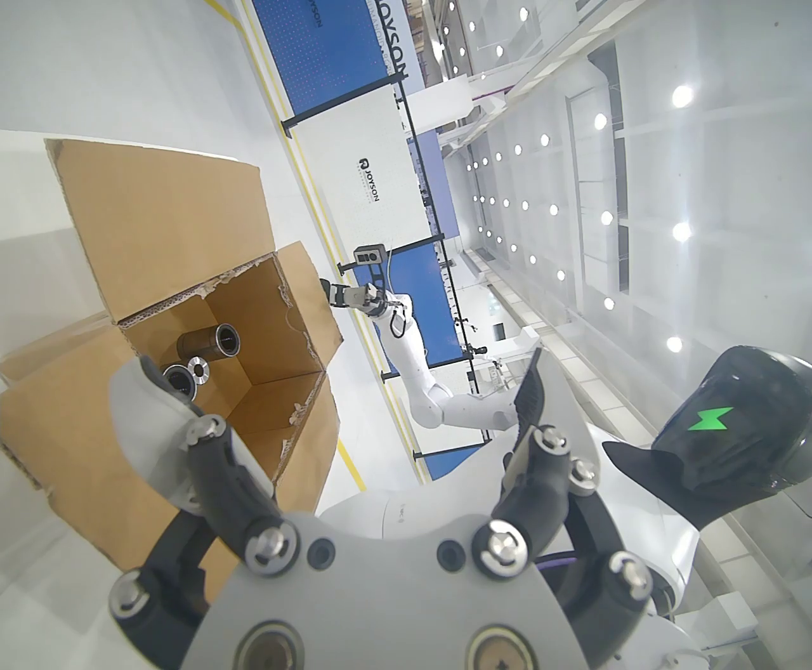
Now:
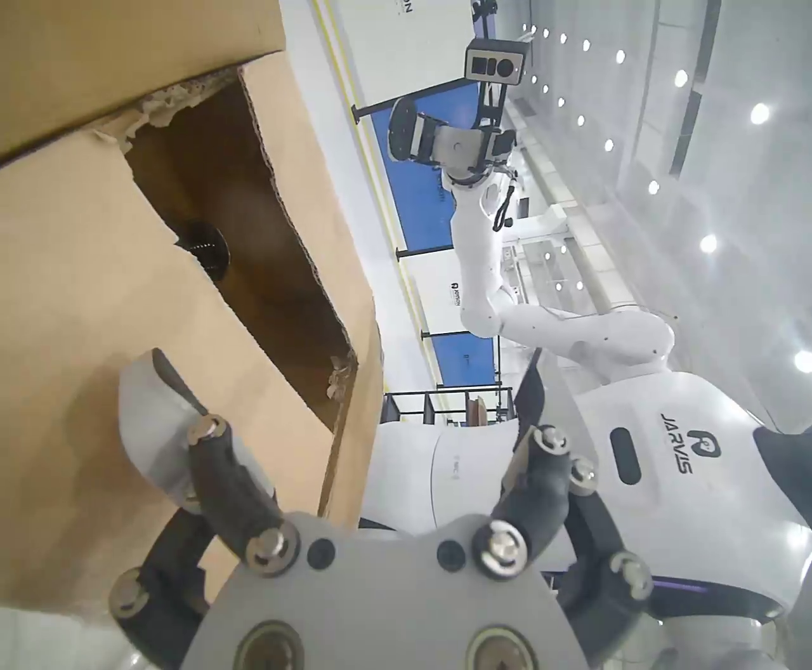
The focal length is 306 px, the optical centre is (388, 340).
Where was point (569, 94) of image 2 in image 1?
[519, 241]
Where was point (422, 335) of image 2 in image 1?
[415, 455]
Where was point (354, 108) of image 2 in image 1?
[339, 264]
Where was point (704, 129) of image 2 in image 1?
[637, 252]
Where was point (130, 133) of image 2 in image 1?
[214, 284]
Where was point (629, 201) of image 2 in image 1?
[592, 317]
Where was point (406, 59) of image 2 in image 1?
[382, 231]
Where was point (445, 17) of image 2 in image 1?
[407, 202]
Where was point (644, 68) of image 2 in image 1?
[575, 216]
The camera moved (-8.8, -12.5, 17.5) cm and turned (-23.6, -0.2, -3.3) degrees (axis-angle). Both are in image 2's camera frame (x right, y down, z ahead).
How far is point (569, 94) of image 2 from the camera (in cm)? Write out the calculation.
In image 1: (519, 241)
Lens distortion: too large to triangulate
Depth ≈ 552.8 cm
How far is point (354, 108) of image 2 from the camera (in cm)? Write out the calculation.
In image 1: (339, 264)
Lens distortion: too large to triangulate
Depth ≈ 246.4 cm
